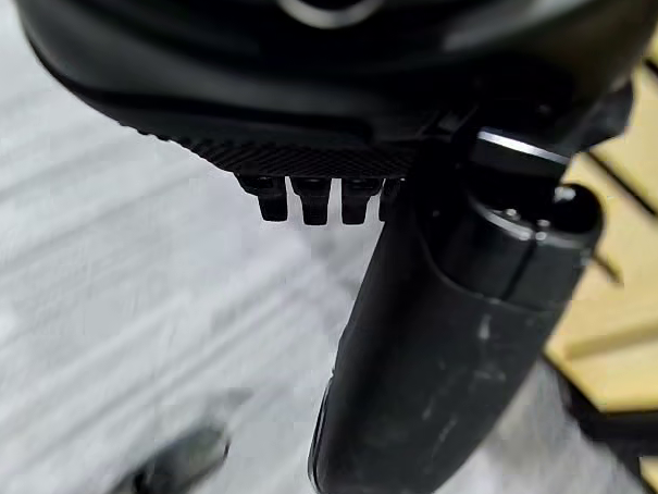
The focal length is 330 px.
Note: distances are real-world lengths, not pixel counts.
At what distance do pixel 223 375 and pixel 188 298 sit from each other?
0.150 m

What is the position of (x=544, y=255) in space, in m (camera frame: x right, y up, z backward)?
(0.029, -0.001, -0.044)

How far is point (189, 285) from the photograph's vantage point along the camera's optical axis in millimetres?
611

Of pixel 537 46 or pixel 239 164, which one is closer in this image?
pixel 537 46

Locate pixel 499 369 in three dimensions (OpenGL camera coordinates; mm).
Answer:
(29, -21, -55)

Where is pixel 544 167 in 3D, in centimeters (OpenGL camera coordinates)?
(3.2, 1.2, -4.8)

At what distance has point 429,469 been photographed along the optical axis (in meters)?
0.072

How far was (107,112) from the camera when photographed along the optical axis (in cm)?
5.9

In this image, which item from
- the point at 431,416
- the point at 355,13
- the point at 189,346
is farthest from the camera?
the point at 189,346

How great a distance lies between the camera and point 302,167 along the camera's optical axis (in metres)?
0.083

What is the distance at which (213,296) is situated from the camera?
61.5cm

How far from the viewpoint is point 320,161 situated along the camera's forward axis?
7.7cm

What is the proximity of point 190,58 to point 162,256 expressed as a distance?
637 millimetres

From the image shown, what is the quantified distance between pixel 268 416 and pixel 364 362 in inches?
22.85

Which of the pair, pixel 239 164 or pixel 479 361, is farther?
pixel 239 164

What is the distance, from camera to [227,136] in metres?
0.063

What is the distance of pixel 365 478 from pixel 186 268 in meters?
0.605

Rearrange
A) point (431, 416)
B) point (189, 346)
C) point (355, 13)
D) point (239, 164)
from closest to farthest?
point (355, 13)
point (431, 416)
point (239, 164)
point (189, 346)

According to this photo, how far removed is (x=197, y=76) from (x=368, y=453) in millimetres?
80

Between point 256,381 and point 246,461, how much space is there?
4.82 inches

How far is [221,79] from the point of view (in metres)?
0.049

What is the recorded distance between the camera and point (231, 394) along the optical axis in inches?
22.26

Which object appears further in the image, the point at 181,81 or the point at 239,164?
the point at 239,164
